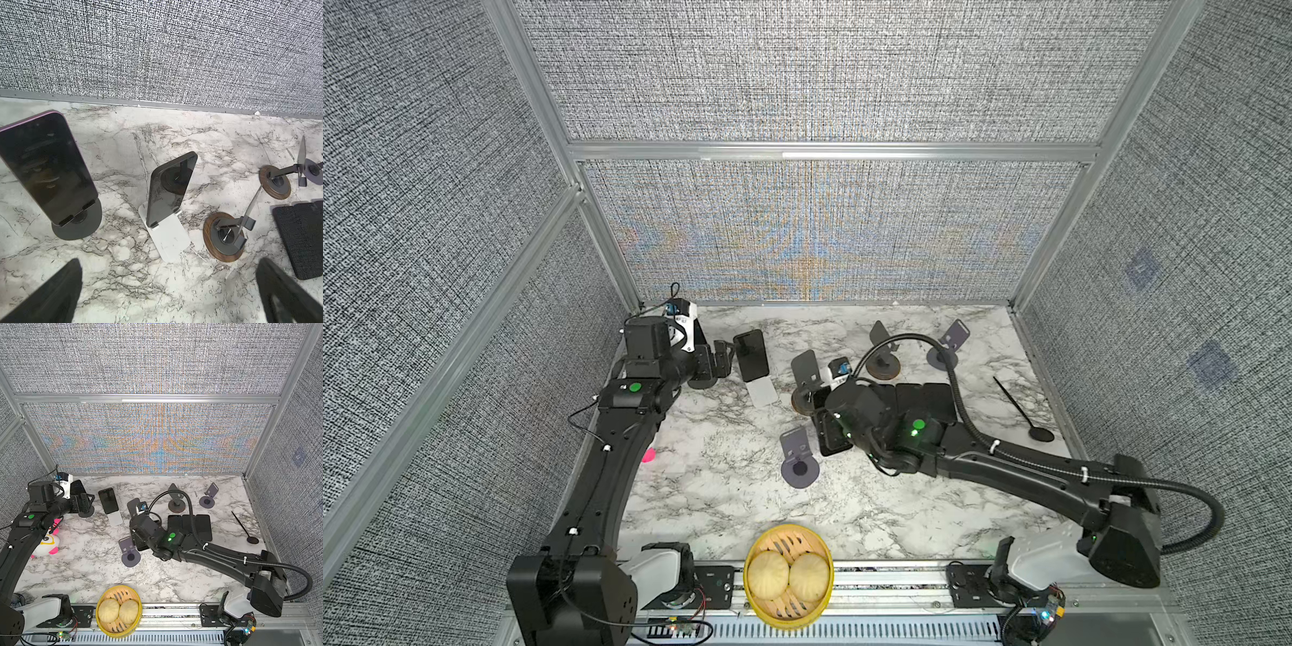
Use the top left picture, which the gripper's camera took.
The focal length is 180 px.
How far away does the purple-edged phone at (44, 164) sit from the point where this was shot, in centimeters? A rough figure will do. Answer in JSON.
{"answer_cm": 21}

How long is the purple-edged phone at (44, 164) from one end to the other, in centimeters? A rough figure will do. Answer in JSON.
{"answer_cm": 15}

